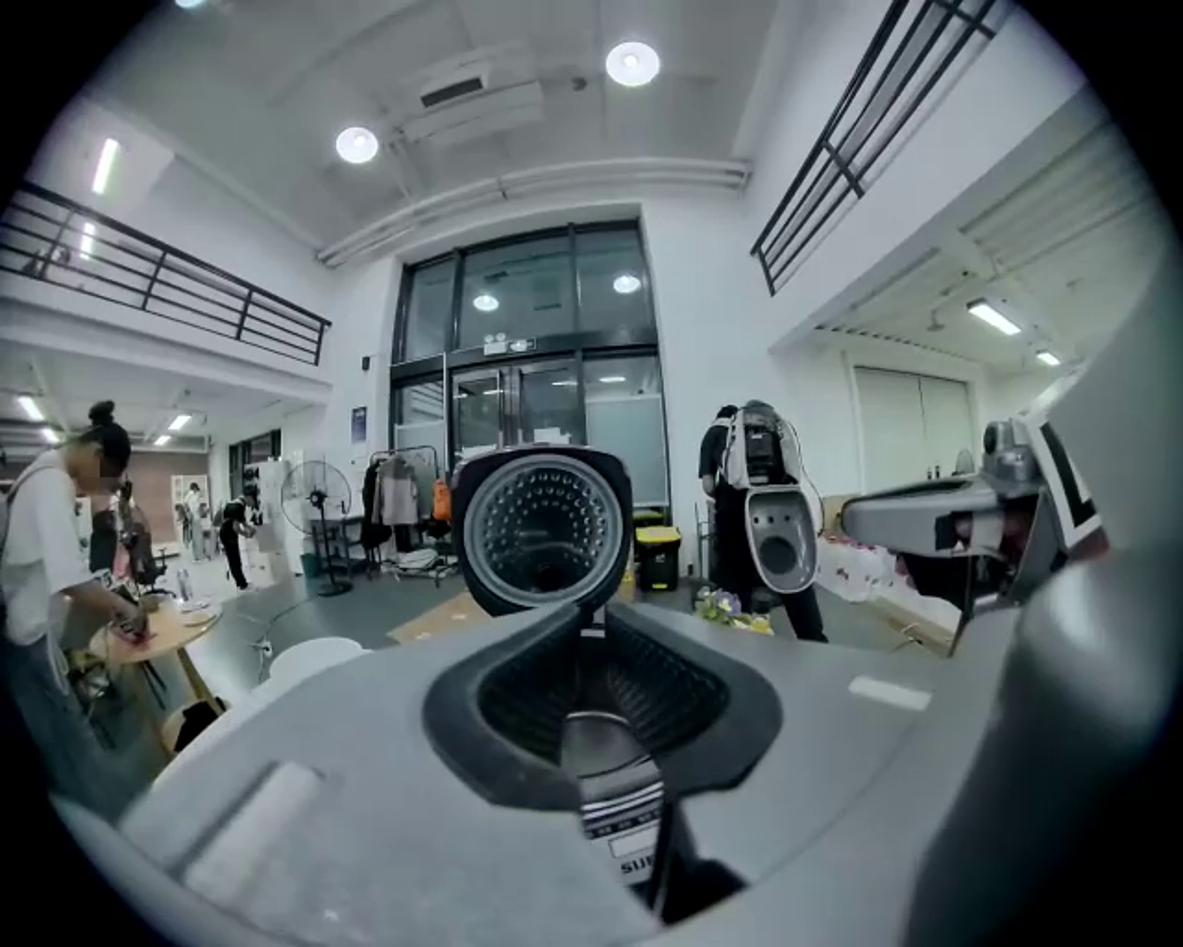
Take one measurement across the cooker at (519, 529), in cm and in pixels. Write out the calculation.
True span ≈ 25.7 cm
Edge pixels: (451, 532), (630, 525)
Span in the image = sqrt((630 - 451)^2 + (532 - 525)^2) = 179 px
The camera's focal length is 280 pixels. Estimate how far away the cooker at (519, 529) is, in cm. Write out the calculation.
Depth = focal length * true span / span in the image = 280 * 25.7 / 179 = 40.2 cm
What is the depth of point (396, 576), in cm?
279.3
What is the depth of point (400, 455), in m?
2.919
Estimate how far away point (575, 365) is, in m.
3.036
